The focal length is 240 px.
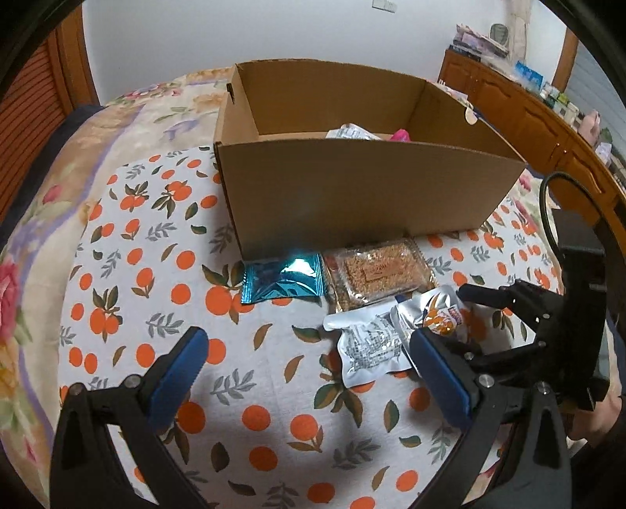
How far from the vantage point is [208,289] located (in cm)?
20.0

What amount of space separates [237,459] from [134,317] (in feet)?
0.50

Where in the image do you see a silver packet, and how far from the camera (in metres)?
(352,132), 0.312 metres

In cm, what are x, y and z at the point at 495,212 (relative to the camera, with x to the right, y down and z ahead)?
(30.5, -7.9, 30.5)

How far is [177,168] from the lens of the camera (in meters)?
0.29

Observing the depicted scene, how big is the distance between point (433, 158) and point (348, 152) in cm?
6.8

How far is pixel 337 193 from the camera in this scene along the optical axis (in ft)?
0.53

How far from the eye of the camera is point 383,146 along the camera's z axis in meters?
0.13

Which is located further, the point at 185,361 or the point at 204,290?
the point at 204,290

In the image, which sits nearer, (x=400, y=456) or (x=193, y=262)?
(x=400, y=456)

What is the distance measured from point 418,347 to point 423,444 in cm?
12.4

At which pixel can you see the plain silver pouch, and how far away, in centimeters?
[367,348], 16.7 centimeters

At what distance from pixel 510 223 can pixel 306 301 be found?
14.33 inches

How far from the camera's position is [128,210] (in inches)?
9.50

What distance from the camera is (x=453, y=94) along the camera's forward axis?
2.386 feet

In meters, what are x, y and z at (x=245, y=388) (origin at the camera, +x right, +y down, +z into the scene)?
(-0.049, 0.097, 0.160)

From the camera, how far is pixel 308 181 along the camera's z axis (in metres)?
0.15

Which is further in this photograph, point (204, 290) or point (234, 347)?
point (204, 290)

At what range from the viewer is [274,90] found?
27.6cm
